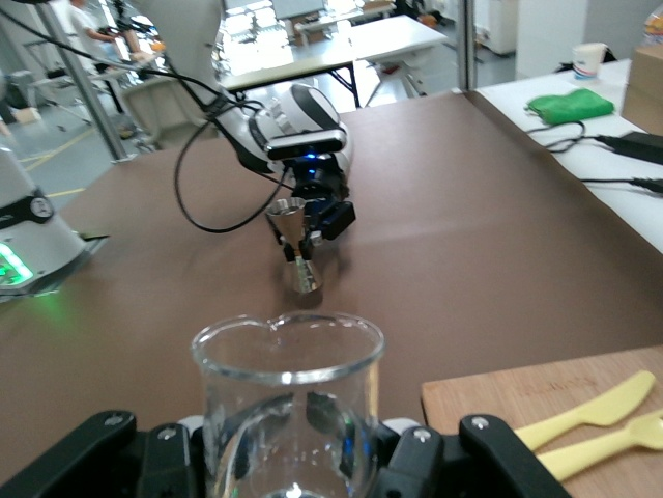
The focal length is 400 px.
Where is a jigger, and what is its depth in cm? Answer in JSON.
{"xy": [284, 212], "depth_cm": 48.5}
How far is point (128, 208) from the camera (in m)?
0.98
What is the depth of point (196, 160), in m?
1.19
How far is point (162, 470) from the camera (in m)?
0.10
